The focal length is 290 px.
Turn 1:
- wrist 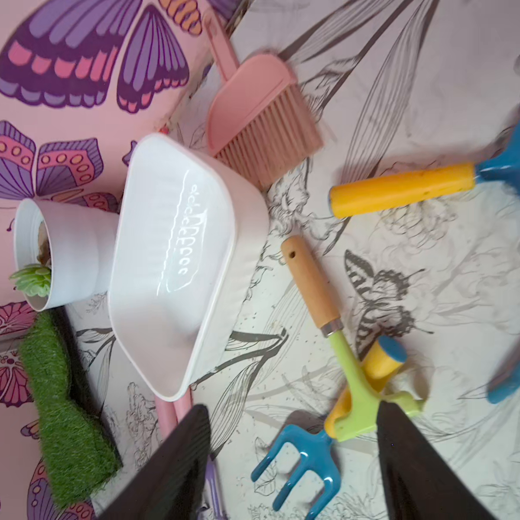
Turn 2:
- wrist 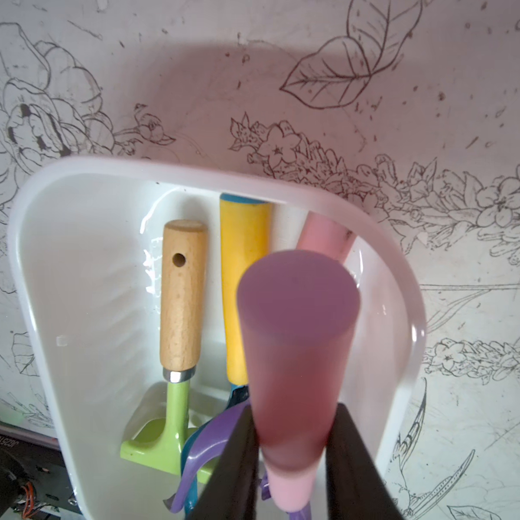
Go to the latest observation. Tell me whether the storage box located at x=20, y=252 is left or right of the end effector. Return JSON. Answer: {"estimate": "left"}
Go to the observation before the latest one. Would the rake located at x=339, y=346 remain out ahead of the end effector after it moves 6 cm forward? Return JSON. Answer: {"estimate": true}
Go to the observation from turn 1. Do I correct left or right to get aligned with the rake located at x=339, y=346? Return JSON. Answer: {"estimate": "right"}
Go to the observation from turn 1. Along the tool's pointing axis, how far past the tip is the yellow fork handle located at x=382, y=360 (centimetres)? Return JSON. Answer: {"estimate_cm": 10.4}
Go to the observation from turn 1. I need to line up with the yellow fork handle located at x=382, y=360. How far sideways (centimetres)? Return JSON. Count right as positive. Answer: {"right_cm": 6.7}
